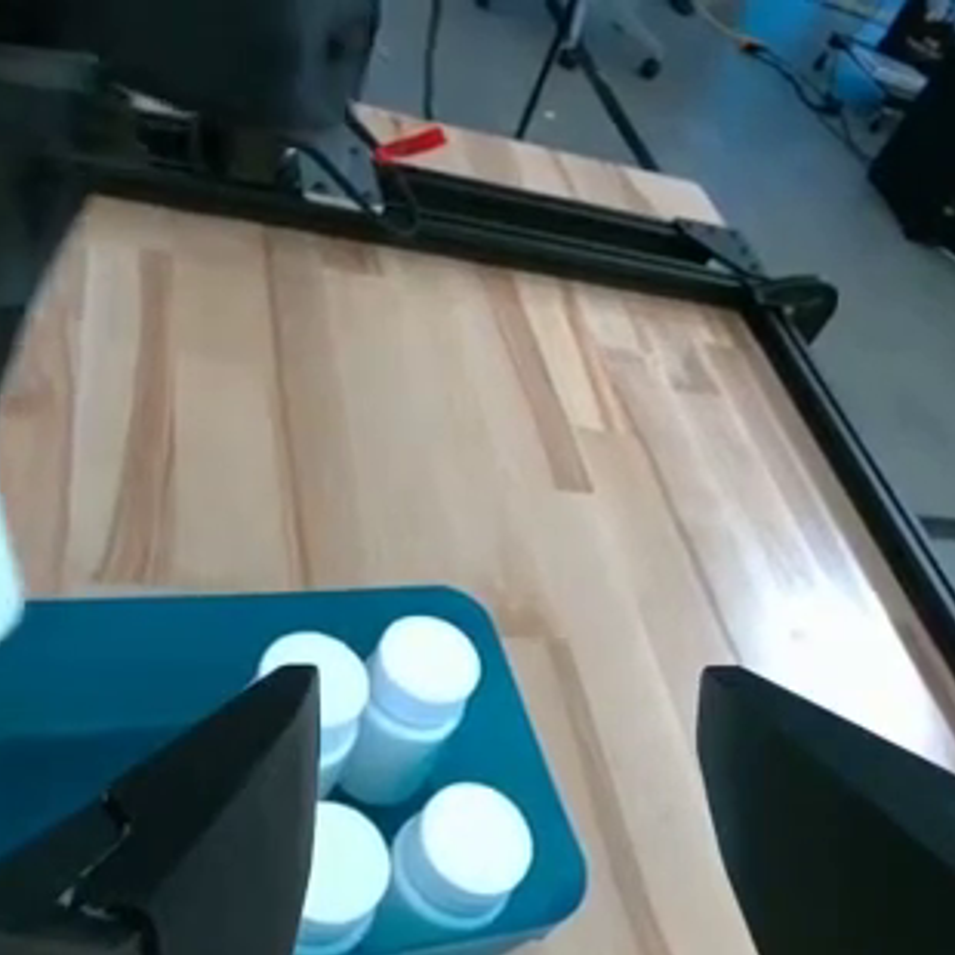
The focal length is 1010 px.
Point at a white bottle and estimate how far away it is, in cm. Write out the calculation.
Pixel: (426, 666)
Opposite edges: (370, 696), (448, 732)
Size in the image = √((448 - 370)² + (732 - 696)²) = 86 px
Actual size ≈ 2.9 cm
Depth = focal length · actual size / size in the image = 1010 · 2.9 / 86 = 34.1 cm
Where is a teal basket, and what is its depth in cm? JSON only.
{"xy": [112, 673], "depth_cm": 34.0}
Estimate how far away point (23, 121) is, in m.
0.18
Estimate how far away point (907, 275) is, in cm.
314.8
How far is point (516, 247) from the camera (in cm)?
65.3
